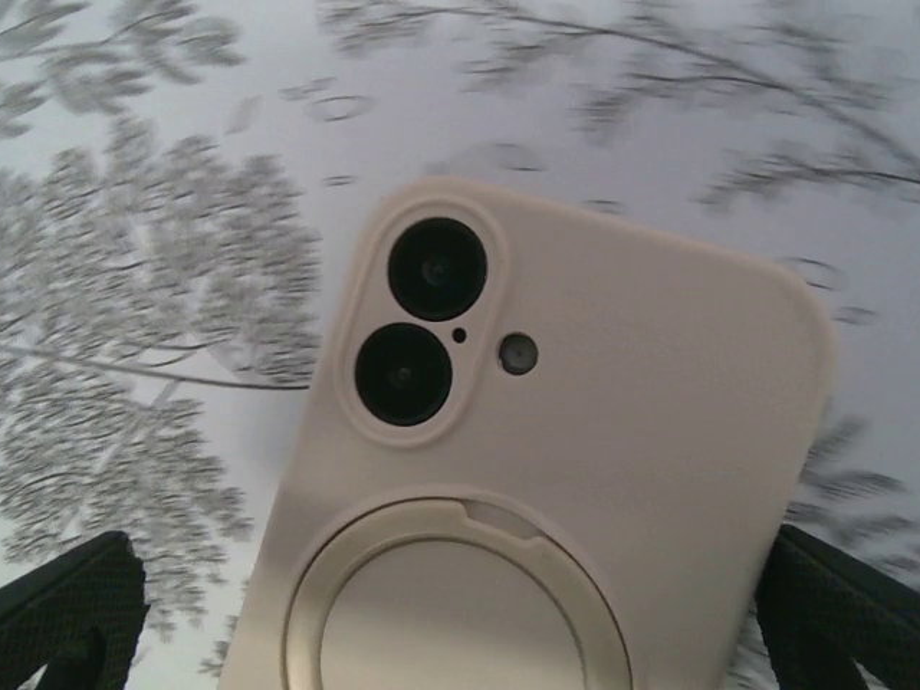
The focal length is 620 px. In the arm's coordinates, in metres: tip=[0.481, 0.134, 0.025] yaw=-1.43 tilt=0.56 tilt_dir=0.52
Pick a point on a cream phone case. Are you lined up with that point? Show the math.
Cream phone case: pixel (516, 545)
Spot straight below the gripper: (456, 567)
Gap right in the picture ≈ 0.010 m
Gap up in the picture ≈ 0.004 m
Picture right, in the arm's axes = (cos(yaw), sin(yaw)) = (cos(-1.43), sin(-1.43)) = (0.140, -0.990)
Picture up, in the arm's axes = (-sin(yaw), cos(yaw)) = (0.990, 0.140)
Move = gap right · picture right + gap up · picture up = 0.010 · (0.140, -0.990) + 0.004 · (0.990, 0.140) = (0.005, -0.009) m
New position = tip + move = (0.481, 0.134) + (0.005, -0.009) = (0.486, 0.125) m
Length of the move = √(0.005² + (-0.009)²) = 0.010 m
Lined up (within 0.02 m)? 0.010 < 0.02, so yes
